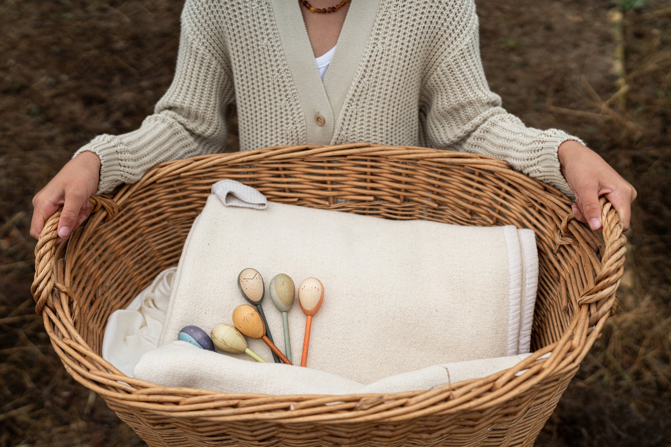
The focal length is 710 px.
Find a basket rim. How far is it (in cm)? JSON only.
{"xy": [324, 404], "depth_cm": 65.7}
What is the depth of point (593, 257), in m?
0.788
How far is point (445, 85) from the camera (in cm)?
99.2
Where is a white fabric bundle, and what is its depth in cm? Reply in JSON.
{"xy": [362, 295], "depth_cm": 87.6}
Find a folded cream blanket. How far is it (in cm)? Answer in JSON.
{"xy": [293, 376], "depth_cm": 71.7}
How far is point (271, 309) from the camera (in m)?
0.889
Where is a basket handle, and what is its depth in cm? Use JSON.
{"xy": [49, 251], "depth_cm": 78.9}
